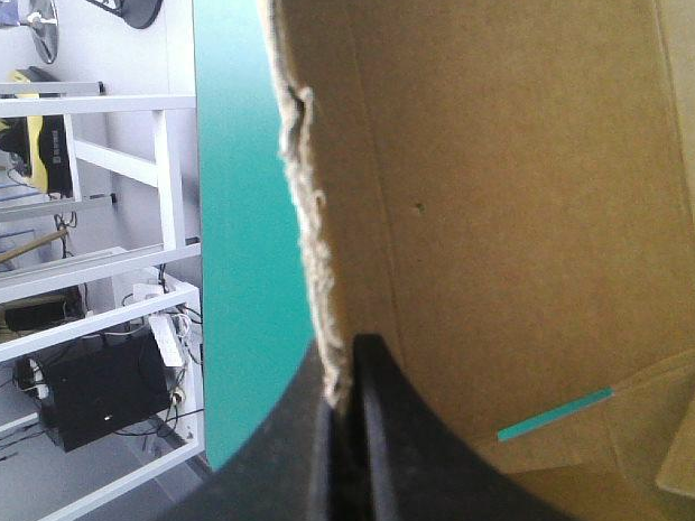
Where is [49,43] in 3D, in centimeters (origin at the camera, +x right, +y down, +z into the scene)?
(-195.3, -143.1, 358.9)

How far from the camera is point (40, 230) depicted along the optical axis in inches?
164.21

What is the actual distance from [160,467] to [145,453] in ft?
1.385

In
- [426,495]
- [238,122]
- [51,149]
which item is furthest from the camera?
[51,149]

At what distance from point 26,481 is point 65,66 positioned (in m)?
2.485

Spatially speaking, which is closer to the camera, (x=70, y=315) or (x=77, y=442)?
(x=77, y=442)

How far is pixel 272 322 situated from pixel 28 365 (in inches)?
99.76

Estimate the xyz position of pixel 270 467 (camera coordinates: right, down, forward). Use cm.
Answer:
(-1.0, 2.6, 7.3)

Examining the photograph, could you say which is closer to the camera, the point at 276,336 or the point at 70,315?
the point at 276,336

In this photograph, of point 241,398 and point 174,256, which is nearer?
point 241,398

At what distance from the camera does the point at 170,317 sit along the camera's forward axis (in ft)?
8.726

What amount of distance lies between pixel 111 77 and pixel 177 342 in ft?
5.163

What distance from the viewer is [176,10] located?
7.799 feet

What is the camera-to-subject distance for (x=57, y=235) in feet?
13.006

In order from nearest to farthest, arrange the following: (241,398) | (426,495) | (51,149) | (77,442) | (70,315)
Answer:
(426,495), (241,398), (77,442), (51,149), (70,315)

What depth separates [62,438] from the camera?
2525 millimetres

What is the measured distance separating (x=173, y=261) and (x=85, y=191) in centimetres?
117.7

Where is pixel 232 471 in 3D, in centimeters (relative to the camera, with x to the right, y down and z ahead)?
(-1.5, 2.7, 7.2)

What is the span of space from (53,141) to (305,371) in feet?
12.407

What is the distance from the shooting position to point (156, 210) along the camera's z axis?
9.714 feet

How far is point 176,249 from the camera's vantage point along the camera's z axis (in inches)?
102.58

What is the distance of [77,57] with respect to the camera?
3.372 meters

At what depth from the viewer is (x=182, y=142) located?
2473mm
